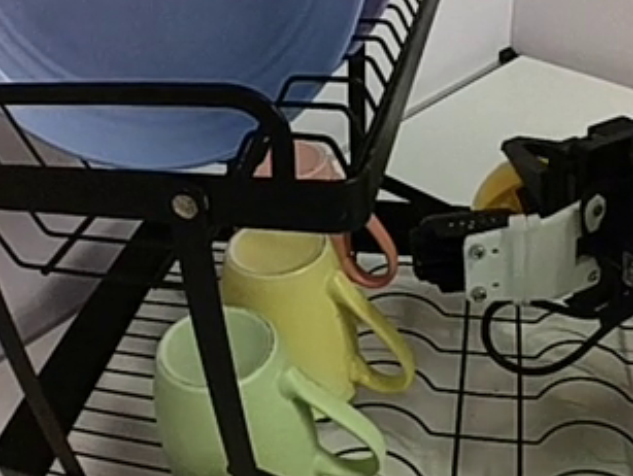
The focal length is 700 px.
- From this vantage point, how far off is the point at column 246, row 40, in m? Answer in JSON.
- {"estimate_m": 0.254}
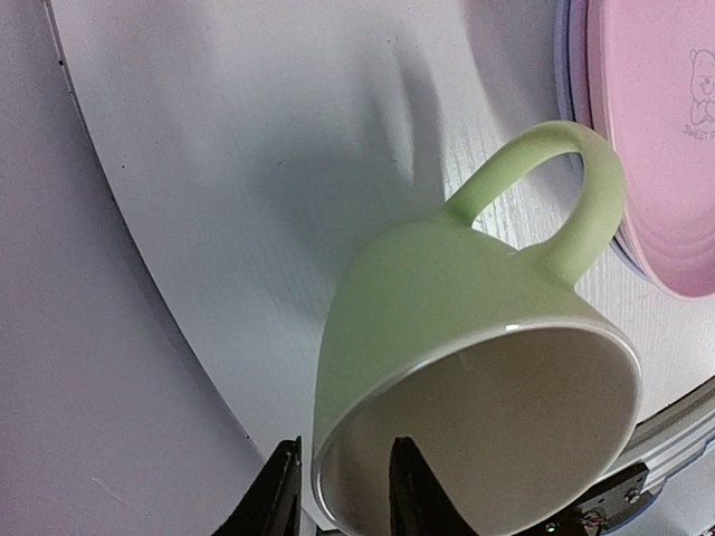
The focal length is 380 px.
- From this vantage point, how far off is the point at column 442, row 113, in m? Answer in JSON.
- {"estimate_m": 0.141}
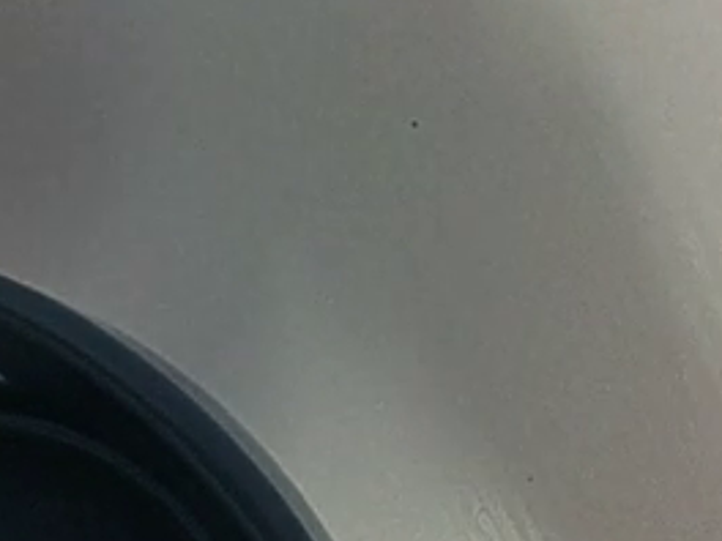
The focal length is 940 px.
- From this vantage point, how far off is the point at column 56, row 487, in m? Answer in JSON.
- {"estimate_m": 0.120}
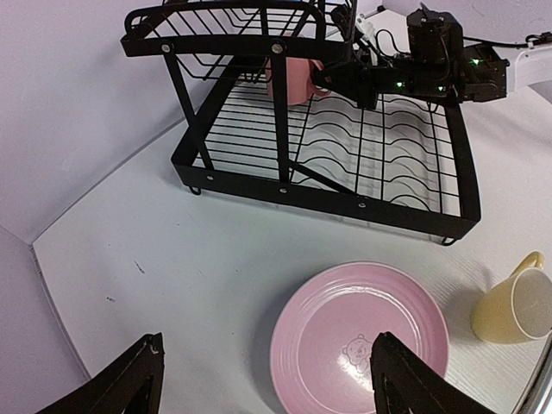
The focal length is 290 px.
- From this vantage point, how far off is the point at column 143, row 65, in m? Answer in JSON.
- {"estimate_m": 0.409}
